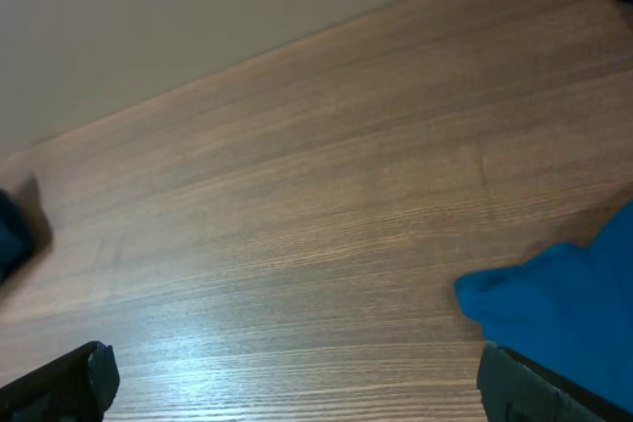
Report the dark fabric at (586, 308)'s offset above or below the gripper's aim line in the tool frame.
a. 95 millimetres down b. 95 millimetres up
a
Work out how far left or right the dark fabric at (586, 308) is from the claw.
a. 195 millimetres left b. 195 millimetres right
b
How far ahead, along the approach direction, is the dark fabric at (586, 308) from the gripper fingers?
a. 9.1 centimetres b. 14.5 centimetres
b
